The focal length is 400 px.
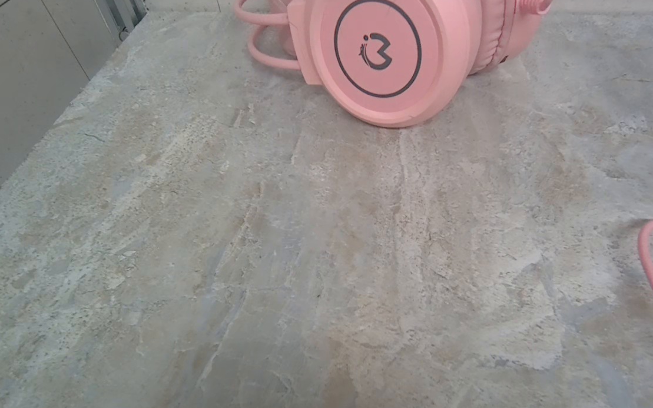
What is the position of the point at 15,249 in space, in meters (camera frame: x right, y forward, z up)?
(-0.169, 0.229, -0.024)

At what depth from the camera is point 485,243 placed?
198mm

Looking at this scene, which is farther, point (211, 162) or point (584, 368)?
point (211, 162)

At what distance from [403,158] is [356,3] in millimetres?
85

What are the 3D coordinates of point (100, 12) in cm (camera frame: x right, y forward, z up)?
(-22.2, 42.2, 17.7)

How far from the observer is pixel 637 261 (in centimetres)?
18.3

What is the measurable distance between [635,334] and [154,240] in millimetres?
240

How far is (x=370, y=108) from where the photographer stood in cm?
25.0

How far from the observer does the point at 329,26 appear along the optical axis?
0.753 feet

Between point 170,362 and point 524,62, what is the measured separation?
0.30m

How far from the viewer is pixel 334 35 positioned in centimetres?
23.0

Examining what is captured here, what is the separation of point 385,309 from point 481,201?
84 millimetres

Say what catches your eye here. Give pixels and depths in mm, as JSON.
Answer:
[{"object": "pink headphones", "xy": [393, 29], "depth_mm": 212}]

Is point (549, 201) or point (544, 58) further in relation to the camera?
point (544, 58)

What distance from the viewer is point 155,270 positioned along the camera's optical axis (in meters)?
0.21

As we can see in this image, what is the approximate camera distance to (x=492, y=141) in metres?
0.25

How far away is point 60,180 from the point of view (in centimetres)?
26.2

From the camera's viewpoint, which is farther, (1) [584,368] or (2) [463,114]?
(2) [463,114]
